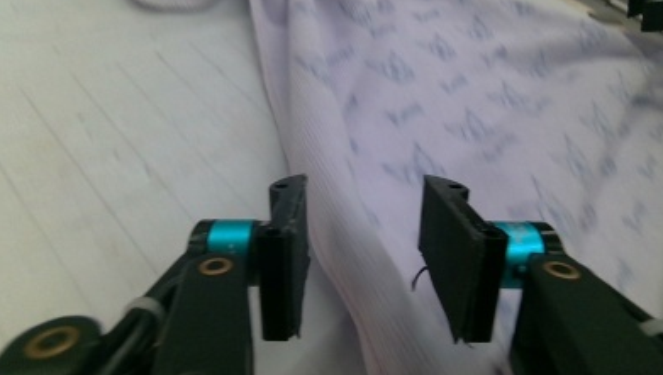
Query: Which is at a greater distance from the camera, the surface at (x=509, y=34) or the surface at (x=389, y=284)?
Result: surface at (x=509, y=34)
Query: How much more remote from the camera is the surface at (x=599, y=228) than the surface at (x=258, y=185) (centimeters)? Digits only.
Result: 3.4
Query: Quick one: the surface at (x=104, y=97) or the surface at (x=477, y=43), which is farther out from the camera?
Result: surface at (x=477, y=43)
Query: Quick one: depth of the surface at (x=83, y=41) (centimeters)? Digits only.
Result: 17.7
